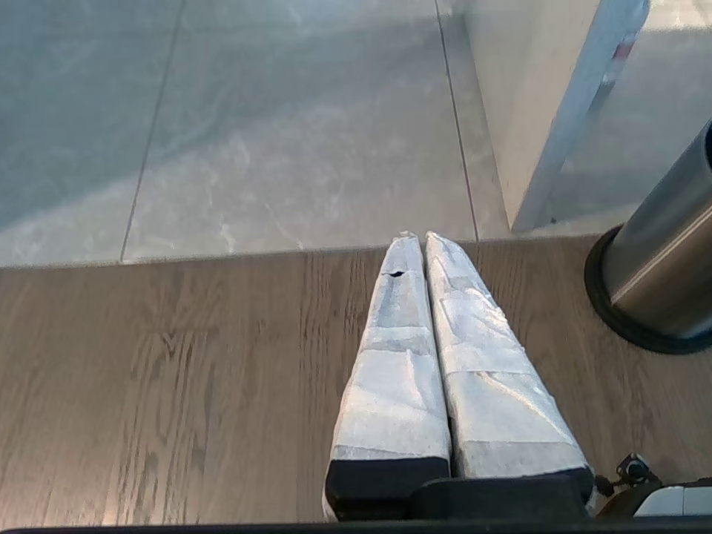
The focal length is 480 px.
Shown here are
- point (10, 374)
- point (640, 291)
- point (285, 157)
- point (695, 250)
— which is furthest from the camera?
point (285, 157)

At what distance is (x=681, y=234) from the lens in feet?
1.799

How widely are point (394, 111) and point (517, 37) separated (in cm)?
30.5

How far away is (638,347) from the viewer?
0.713m

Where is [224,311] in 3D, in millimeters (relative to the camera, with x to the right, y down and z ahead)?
(-210, 71, 780)

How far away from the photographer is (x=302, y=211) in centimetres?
86.7

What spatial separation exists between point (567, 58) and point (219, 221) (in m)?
0.601

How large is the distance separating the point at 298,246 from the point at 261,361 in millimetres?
207

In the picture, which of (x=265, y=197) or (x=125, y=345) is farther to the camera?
(x=265, y=197)

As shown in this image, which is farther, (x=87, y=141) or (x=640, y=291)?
(x=87, y=141)

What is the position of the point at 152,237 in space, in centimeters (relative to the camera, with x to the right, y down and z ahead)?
(-35.4, -5.1, 85.6)

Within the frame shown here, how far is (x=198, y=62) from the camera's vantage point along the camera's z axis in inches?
42.62

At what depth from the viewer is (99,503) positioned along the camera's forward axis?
65.2 cm

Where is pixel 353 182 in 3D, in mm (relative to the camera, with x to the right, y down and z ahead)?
(-4, -156, 894)

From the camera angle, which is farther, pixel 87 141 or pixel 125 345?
pixel 87 141

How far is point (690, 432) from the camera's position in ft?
2.135

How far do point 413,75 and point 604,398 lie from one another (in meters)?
0.734

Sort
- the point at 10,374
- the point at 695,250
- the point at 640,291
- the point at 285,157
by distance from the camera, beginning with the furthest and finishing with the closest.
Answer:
the point at 285,157, the point at 10,374, the point at 640,291, the point at 695,250

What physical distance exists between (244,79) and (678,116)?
0.895m

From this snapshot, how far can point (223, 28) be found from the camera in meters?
1.139

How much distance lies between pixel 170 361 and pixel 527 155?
2.031ft

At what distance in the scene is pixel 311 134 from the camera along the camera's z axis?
958mm

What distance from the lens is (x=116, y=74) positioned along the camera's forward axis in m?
1.075
